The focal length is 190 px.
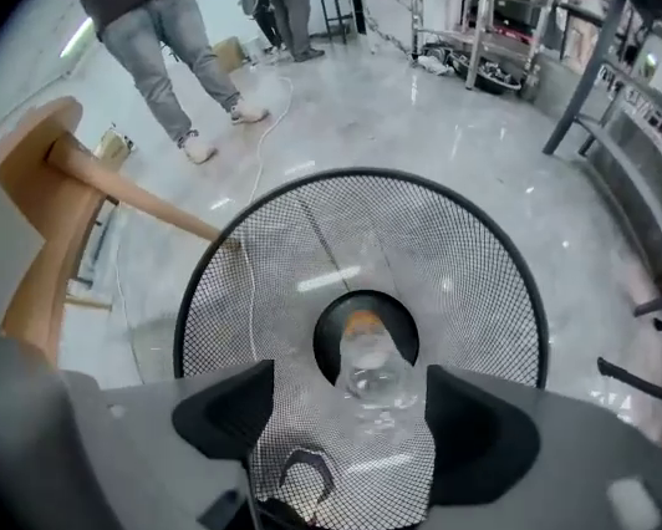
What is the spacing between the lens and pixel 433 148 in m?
0.482

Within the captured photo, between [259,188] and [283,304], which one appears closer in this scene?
[283,304]

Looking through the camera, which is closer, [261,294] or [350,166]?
[261,294]

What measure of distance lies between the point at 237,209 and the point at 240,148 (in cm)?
36.0

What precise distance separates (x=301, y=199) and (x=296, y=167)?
146 millimetres

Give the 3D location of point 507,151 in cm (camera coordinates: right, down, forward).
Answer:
(58.3, -40.3, 42.8)

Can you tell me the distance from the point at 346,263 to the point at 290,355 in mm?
229

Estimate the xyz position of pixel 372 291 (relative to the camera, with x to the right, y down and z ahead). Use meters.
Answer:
(0.083, 0.054, 0.368)

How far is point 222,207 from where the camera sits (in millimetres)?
584

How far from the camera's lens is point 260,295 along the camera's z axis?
16.91 inches

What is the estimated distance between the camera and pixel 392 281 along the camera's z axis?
14.64 inches

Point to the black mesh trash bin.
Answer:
(479, 273)

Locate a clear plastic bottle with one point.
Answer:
(367, 366)

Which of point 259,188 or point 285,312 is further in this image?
point 259,188

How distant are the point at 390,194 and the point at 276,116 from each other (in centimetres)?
72.3

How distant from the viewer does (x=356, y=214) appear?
45.0cm

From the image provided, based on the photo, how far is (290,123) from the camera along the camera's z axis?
2.271 ft

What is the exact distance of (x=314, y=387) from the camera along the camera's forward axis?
0.328 m

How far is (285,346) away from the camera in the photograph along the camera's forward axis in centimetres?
37.2
